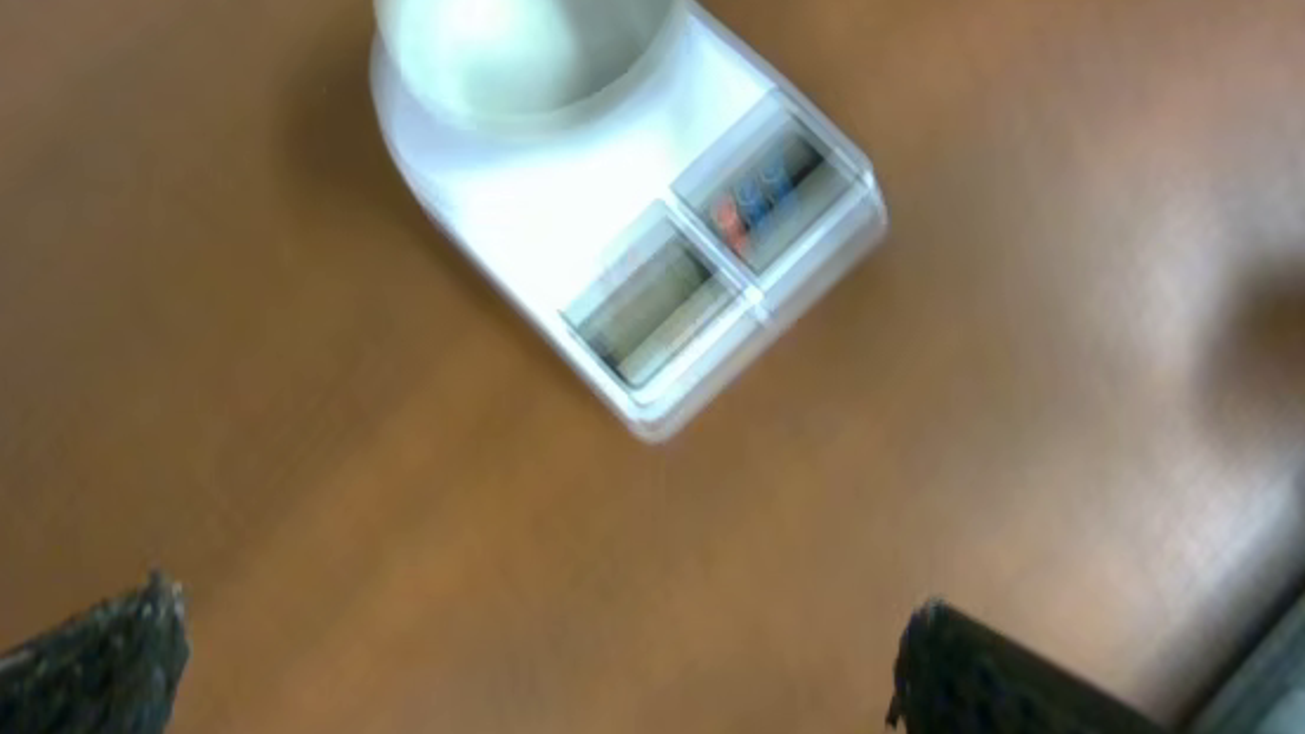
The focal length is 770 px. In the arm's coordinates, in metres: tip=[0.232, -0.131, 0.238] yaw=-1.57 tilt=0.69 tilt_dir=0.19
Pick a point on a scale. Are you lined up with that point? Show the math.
Scale: at (671, 220)
Going straight down, the gripper lands at: (638, 569)
Error right in the image ≈ 0.018 m
Error up in the image ≈ 0.151 m
Image right, in the arm's axes = (cos(yaw), sin(yaw)) = (cos(-1.57), sin(-1.57)) = (0.001, -1.000)
Image up, in the arm's axes = (-sin(yaw), cos(yaw)) = (1.000, 0.001)
Move = error right × image right + error up × image up = 0.018 × (0.001, -1.000) + 0.151 × (1.000, 0.001) = (0.151, -0.018) m
Target = tip + move = (0.232, -0.131) + (0.151, -0.018) = (0.383, -0.149) m
Length of the move = √(0.151² + (-0.018)²) = 0.152 m
Lined up (within 0.02 m)? 0.152 ≥ 0.02, so no
